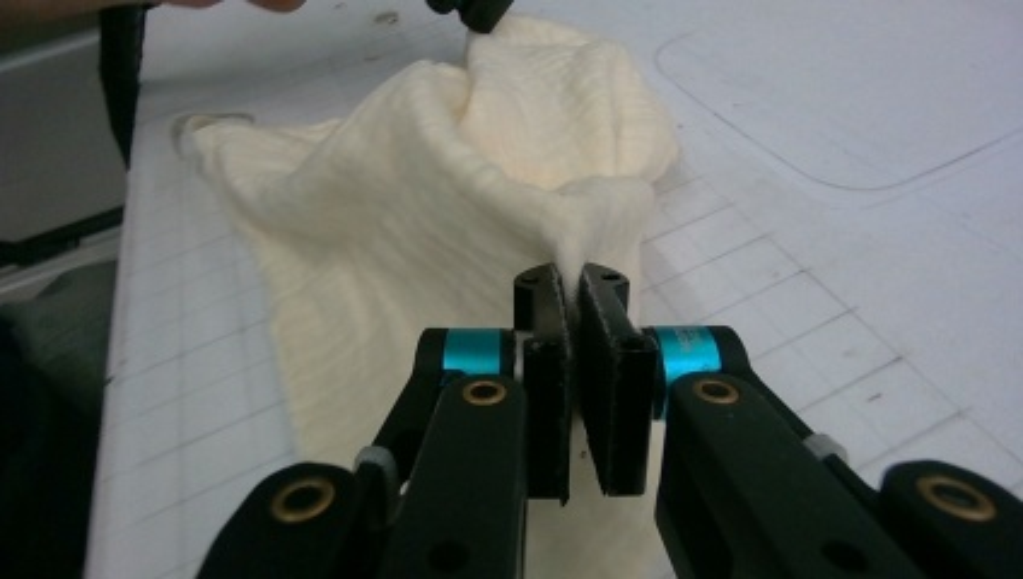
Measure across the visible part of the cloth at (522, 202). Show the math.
True span ≈ 17.0 cm
Edges: (271, 291), (676, 148)
Span in the image = √((676 − 271)² + (291 − 148)²) = 430 px
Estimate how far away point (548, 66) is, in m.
0.225
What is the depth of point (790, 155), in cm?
21.4
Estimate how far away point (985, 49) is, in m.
0.241
